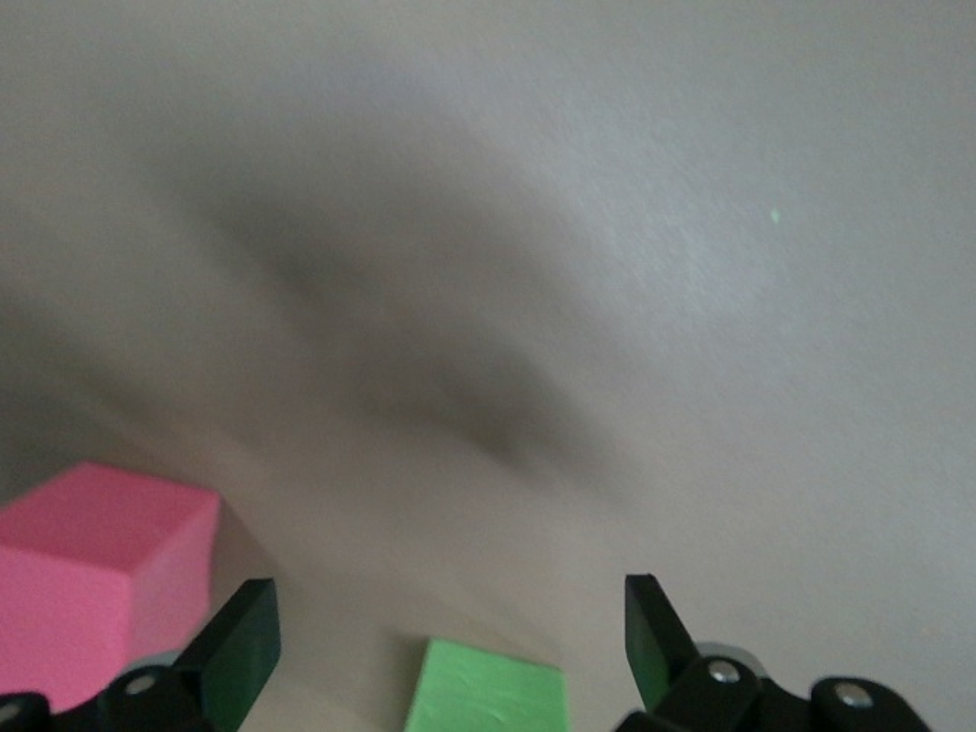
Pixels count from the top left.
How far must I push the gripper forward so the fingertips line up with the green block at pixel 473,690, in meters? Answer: ~0.059 m
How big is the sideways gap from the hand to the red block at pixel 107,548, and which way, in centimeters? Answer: left: 11.8 cm
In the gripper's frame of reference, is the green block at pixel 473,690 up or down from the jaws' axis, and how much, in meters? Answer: down: 0.074 m
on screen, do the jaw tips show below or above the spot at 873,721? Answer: above
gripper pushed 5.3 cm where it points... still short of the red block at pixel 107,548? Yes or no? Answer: no
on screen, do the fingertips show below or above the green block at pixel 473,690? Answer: above
